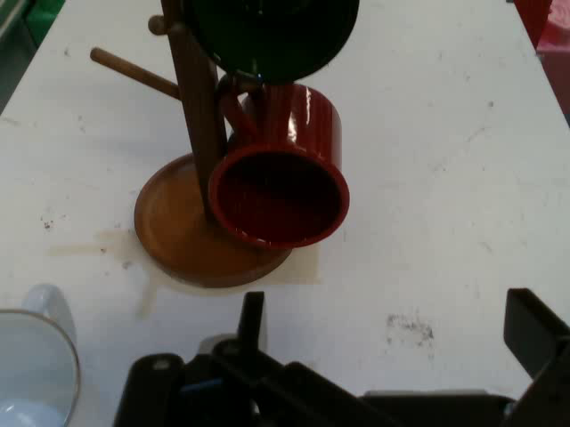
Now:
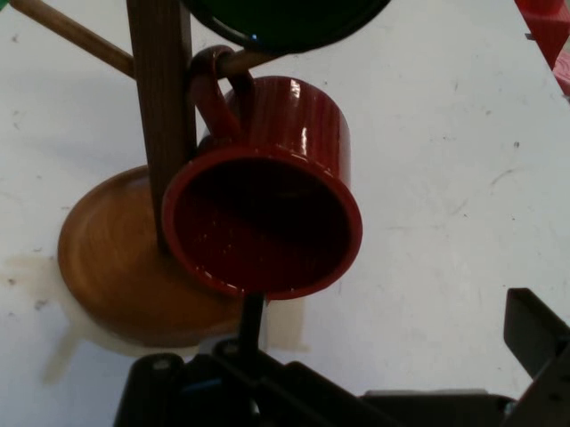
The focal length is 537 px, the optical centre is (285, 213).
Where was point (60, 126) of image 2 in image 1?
[116, 127]
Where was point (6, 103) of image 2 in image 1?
[71, 111]
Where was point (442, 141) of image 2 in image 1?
[427, 108]
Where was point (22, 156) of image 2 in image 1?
[92, 154]
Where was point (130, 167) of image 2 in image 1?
[177, 157]
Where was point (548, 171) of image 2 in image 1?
[516, 125]
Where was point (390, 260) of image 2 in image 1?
[383, 211]
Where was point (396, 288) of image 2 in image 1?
[388, 232]
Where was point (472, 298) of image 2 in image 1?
[447, 235]
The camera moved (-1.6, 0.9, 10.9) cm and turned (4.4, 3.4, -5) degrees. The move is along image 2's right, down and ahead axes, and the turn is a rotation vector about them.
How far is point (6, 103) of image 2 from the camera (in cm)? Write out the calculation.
Match in image 1: (71, 111)
Lens distortion: small
Corrected for the turn = (71, 111) rotated by (-4.4, -3.4, 5) degrees = (44, 131)
Shift in x = 44 − 6 = 38 px
Pixels from centre = 44 − 285 = -241 px
Depth = (focal length × move right − pixels from centre × move ahead) / shift = (537 × (-1.6) − (-241) × 10.9) / 38 = (-859.2 − (-2626.9)) / 38 = 1767.7 / 38 = 46.5 cm
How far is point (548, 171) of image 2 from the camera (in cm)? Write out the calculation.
Match in image 1: (516, 125)
Lens distortion: small
Corrected for the turn = (516, 125) rotated by (-4.4, -3.4, 5) degrees = (482, 187)
Shift in x = 482 − 548 = -66 px
Pixels from centre = 482 − 285 = 197 px
Depth = (focal length × move right − pixels from centre × move ahead) / shift = (537 × (-1.6) − 197 × 10.9) / (-66) = (-859.2 − 2147.3) / (-66) = -3006.5 / (-66) = 45.6 cm
